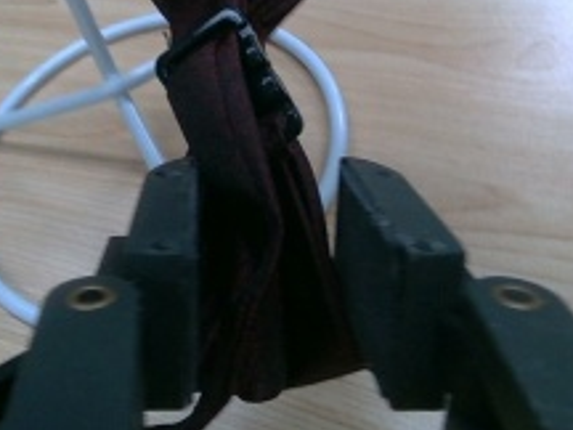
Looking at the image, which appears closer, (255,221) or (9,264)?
(255,221)

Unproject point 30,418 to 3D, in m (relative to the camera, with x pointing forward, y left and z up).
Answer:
(0.051, 0.023, -0.018)

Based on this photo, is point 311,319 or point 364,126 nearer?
point 311,319

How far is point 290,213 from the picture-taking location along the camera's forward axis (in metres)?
0.096

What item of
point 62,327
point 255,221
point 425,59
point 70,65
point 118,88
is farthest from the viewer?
point 70,65

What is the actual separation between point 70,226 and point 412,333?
13.6cm

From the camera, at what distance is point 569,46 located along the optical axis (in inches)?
7.76

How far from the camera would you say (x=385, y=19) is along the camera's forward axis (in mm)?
215

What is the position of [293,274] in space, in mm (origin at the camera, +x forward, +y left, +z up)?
(99, -1, -10)

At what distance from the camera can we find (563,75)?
0.626 ft

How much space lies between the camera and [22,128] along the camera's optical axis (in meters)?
0.208

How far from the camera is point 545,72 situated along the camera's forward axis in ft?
0.631

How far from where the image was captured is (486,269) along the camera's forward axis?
16.1cm

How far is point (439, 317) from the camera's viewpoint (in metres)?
0.078

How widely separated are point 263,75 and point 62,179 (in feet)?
0.419

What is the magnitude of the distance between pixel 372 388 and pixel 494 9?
0.142 meters

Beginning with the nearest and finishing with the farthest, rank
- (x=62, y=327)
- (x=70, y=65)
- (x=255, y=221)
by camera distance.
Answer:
1. (x=62, y=327)
2. (x=255, y=221)
3. (x=70, y=65)

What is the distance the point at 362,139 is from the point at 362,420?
0.281 feet

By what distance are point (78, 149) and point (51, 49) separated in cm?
6.3

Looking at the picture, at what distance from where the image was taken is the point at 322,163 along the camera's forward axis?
7.20 inches

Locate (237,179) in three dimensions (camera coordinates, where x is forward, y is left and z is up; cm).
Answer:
(9.2, 0.8, 0.6)
